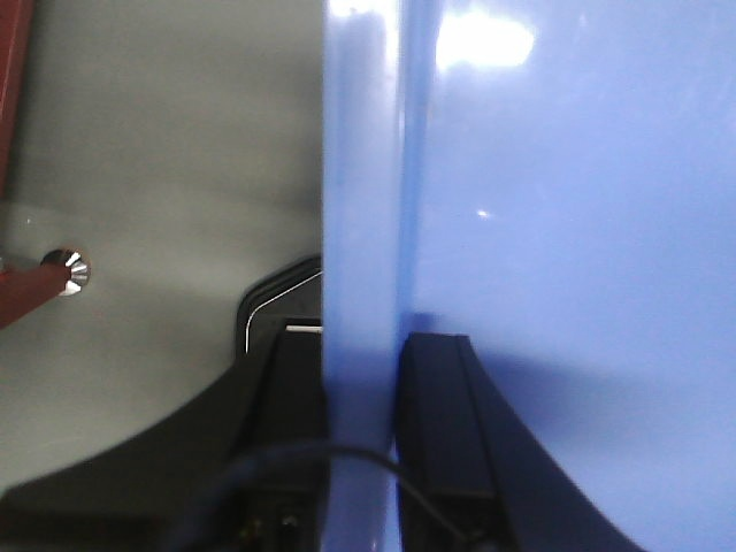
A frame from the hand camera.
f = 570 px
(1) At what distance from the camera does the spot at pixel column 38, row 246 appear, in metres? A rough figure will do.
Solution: That's 1.08 metres.
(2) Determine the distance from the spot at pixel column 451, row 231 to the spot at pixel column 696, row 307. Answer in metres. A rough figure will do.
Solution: ~0.06 metres
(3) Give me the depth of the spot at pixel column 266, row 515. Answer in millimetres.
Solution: About 75 millimetres.
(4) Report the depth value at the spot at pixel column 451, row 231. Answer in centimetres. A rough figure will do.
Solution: 13 centimetres from the camera.
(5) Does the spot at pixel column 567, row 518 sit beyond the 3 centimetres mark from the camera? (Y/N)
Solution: Y.
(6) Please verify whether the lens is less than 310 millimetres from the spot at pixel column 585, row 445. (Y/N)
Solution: Y.
